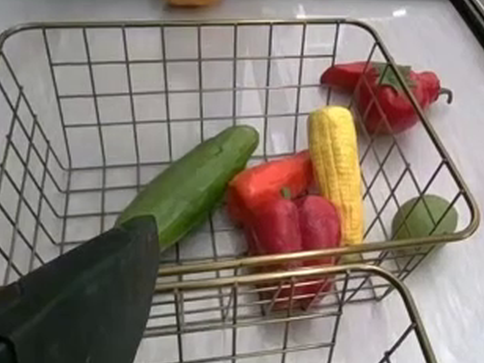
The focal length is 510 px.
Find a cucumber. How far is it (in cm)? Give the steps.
Pixel: (179, 197)
Edges: (173, 161), (213, 208)
Span in pixels = √((213 − 173)² + (208 − 161)²) = 62 px
Physical span ≈ 4.7 cm
Depth = focal length × physical span / span in pixels = 510 × 4.7 / 62 = 38.7 cm
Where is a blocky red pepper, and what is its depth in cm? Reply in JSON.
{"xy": [363, 79], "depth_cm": 45.7}
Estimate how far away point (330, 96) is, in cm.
53.9
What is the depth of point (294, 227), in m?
0.350
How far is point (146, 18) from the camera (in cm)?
60.6
